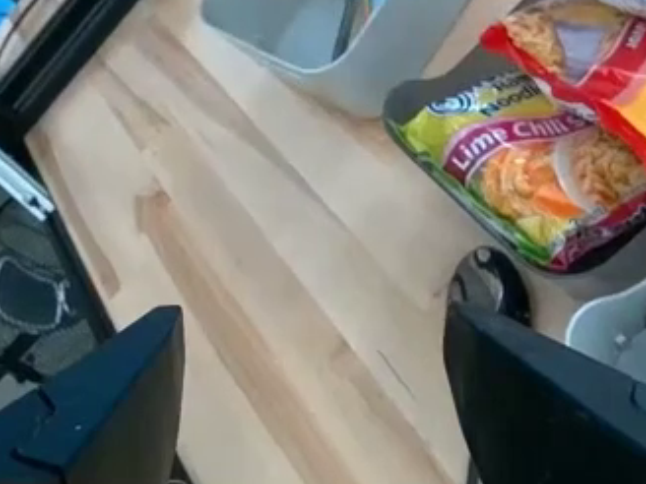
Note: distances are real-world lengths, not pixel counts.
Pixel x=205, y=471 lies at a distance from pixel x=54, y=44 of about 452mm.
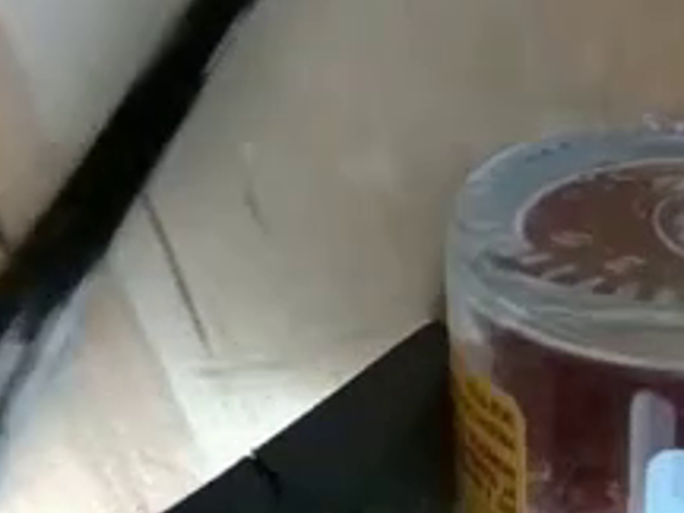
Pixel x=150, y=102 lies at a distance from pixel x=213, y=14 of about 8mm.
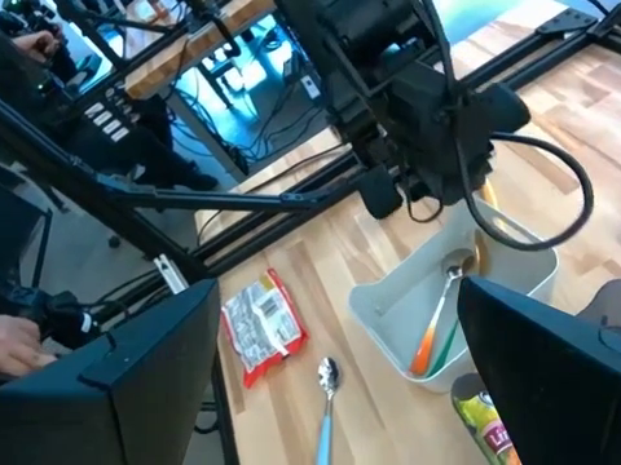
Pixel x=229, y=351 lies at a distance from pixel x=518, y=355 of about 584mm.
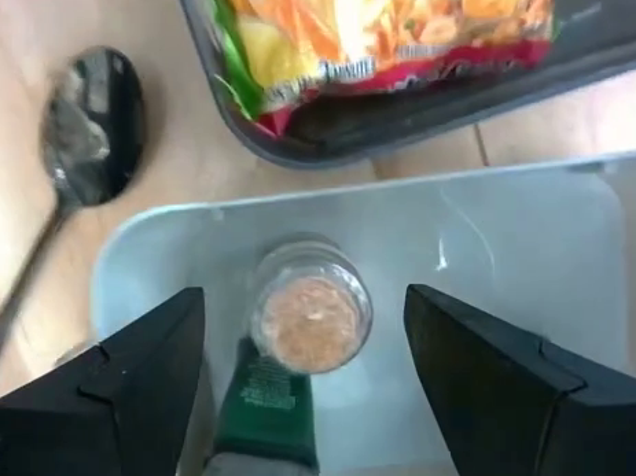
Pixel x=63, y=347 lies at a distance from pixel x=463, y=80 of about 206mm.
